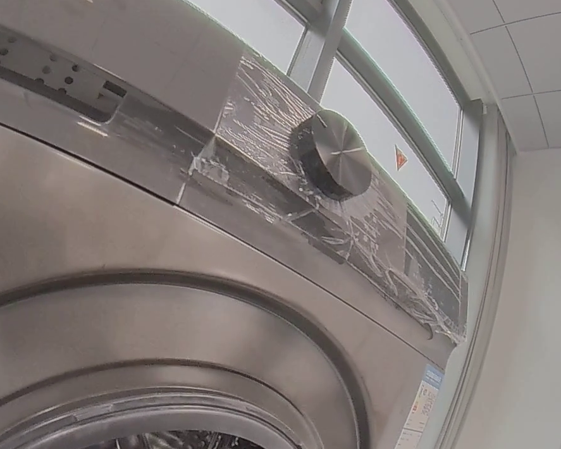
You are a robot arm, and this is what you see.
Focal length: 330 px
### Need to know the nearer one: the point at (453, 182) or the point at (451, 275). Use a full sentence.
Of the point at (453, 182) and the point at (451, 275), the lower depth value goes to the point at (451, 275).

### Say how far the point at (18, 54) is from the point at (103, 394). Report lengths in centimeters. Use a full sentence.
The point at (18, 54) and the point at (103, 394) sit about 17.1 cm from each other.

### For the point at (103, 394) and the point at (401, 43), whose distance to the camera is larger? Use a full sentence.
Of the two, the point at (103, 394) and the point at (401, 43), the farther is the point at (401, 43).

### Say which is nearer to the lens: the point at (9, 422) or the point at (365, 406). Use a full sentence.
Comparing how far the point at (9, 422) and the point at (365, 406) are from the camera, the nearer is the point at (9, 422).

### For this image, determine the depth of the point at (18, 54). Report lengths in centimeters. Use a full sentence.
The photo places the point at (18, 54) at a depth of 11.6 cm.

